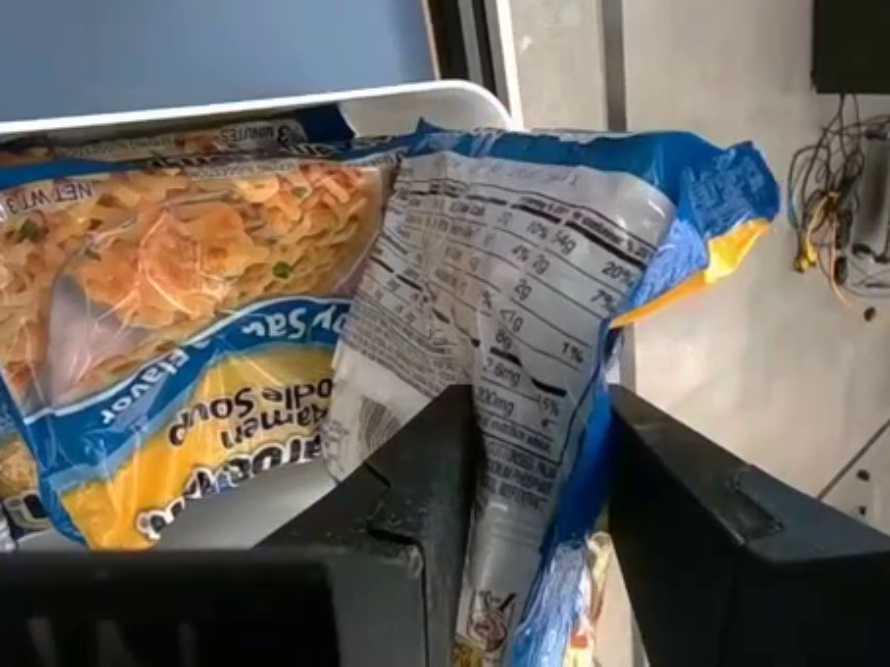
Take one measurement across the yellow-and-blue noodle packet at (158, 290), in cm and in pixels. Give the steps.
True size ~ 9.2 cm
Edge pixels: (156, 161), (164, 524)
Size in pixels = sqrt((164 - 156)**2 + (524 - 161)**2) = 363 px
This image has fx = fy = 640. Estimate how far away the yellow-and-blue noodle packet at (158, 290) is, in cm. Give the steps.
Distance from the camera = focal length * true size / size in pixels = 640 * 9.2 / 363 = 16.2 cm
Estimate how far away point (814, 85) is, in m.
2.142
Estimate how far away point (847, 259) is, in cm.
273.5
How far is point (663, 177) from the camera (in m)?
0.091
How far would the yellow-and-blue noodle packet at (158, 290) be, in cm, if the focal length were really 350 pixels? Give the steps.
Distance from the camera = focal length * true size / size in pixels = 350 * 9.2 / 363 = 8.9 cm
